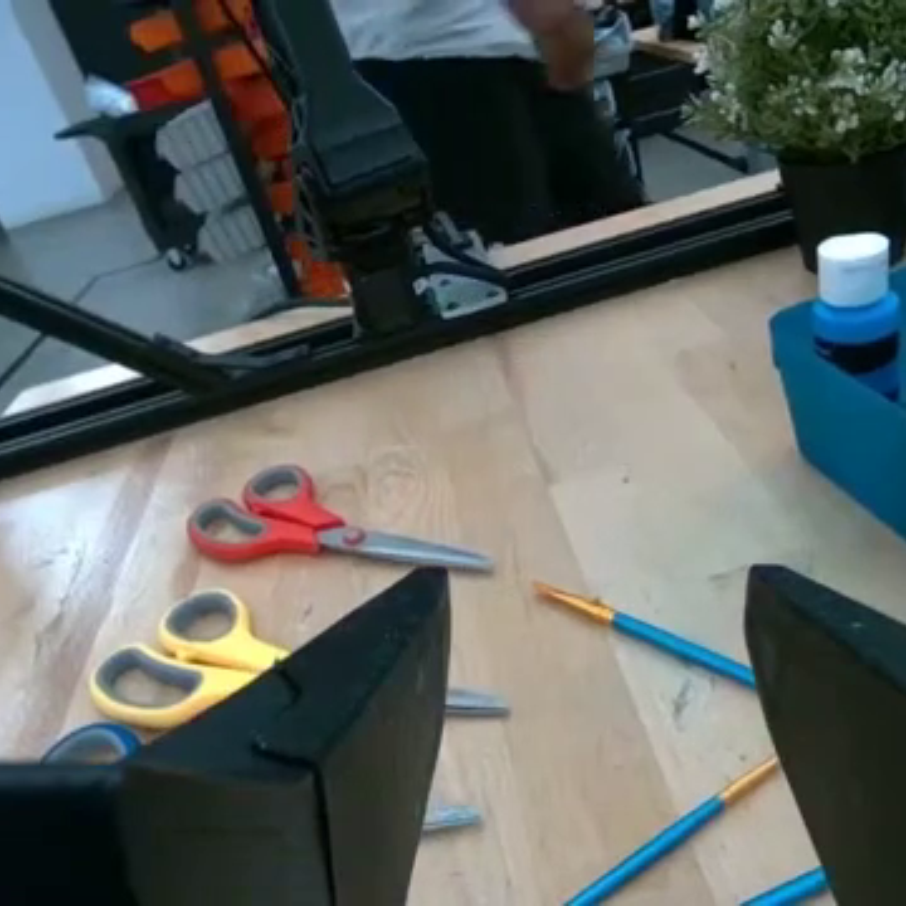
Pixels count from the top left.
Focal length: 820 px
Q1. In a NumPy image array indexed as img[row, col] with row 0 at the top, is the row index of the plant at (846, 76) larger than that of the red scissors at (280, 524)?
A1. no

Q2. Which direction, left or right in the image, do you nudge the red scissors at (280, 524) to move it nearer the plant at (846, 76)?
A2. right

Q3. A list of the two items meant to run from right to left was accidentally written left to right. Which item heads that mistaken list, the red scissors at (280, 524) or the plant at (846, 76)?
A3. the red scissors

